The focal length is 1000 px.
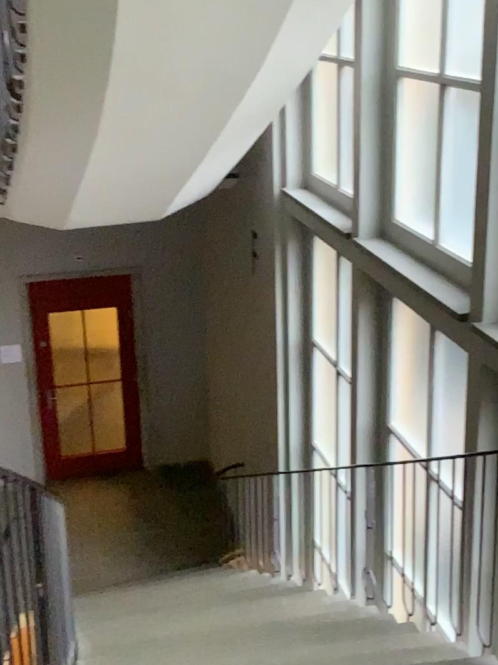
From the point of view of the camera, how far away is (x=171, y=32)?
449 cm

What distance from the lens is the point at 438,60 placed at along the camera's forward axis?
13.7ft

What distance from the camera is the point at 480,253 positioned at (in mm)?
4178

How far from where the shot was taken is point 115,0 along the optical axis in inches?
162

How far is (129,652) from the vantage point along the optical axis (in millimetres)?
4414

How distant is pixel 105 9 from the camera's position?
4.18 meters

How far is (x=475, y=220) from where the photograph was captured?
4150 millimetres
